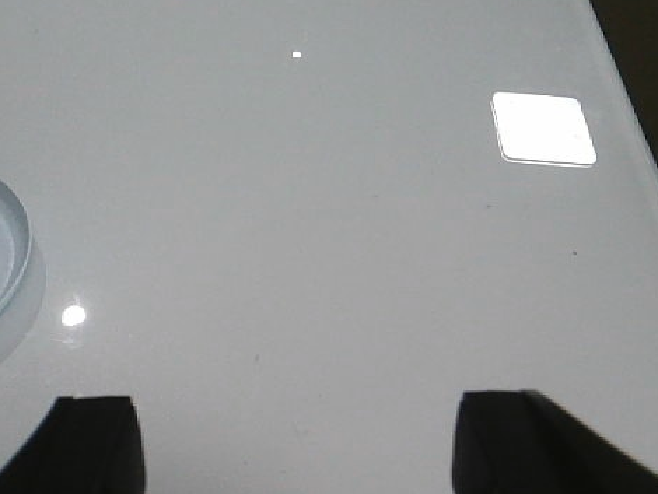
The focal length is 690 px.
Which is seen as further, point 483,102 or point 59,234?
point 483,102

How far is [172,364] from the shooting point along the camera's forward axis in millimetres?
472

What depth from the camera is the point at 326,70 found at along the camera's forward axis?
0.687 m

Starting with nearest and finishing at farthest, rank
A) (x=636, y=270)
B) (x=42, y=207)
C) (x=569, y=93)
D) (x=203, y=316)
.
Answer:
(x=203, y=316) → (x=42, y=207) → (x=636, y=270) → (x=569, y=93)

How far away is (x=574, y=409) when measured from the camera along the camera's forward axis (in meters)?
0.497

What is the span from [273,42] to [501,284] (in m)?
0.340

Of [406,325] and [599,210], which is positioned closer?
[406,325]

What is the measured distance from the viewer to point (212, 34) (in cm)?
69.9

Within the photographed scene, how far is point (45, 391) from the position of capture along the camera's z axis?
0.449 meters

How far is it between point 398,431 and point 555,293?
0.596ft

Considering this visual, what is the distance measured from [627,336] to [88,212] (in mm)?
429

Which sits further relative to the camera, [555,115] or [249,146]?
[555,115]

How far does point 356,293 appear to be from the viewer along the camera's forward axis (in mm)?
530

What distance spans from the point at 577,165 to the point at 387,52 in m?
0.219

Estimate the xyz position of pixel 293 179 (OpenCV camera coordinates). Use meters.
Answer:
(-0.031, -0.058, 0.593)

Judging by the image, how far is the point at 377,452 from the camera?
0.456m

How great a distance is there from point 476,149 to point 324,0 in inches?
9.95

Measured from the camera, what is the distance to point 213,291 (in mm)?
513

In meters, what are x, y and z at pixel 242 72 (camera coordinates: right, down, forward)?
(-0.084, -0.170, 0.671)

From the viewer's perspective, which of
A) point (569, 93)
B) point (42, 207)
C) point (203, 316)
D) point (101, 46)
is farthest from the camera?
point (569, 93)

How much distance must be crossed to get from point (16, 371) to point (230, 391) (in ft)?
0.477

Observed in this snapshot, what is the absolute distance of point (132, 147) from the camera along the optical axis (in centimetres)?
59.1

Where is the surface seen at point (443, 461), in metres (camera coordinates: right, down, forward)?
(0.075, 0.141, 0.460)
